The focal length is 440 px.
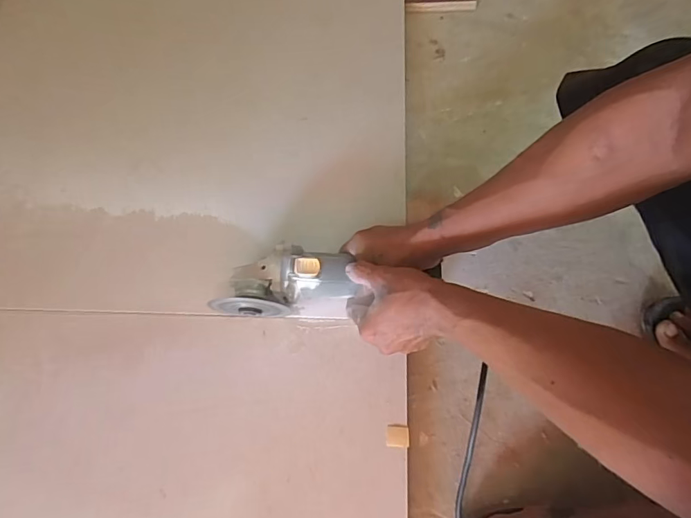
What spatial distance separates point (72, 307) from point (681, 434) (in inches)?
26.59

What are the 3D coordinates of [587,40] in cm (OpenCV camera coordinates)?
(43.1, -38.9, 78.7)

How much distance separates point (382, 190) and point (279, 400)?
0.331m

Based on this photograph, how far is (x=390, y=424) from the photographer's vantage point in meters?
0.529

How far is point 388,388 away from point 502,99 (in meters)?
0.515

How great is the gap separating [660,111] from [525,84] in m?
0.477

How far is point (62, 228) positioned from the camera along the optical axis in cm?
66.2

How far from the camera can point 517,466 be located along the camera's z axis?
526mm

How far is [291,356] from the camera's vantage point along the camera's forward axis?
1.856 feet

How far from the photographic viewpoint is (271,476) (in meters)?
0.512

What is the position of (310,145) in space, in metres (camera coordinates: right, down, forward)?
(-0.054, -0.177, 0.688)

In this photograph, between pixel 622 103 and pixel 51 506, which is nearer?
pixel 622 103

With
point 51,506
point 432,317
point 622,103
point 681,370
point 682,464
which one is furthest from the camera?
point 51,506

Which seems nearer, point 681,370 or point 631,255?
point 681,370

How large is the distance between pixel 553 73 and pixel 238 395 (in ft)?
2.362

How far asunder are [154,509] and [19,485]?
0.571 ft

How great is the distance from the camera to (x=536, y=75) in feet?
2.488

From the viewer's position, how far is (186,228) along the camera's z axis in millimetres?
651

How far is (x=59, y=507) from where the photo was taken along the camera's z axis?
51.6cm

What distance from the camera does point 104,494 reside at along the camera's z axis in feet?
1.700

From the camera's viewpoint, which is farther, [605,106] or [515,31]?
[515,31]

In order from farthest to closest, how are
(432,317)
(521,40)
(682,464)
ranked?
1. (521,40)
2. (432,317)
3. (682,464)

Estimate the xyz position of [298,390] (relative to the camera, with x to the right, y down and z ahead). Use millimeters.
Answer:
(-59, 165, 552)
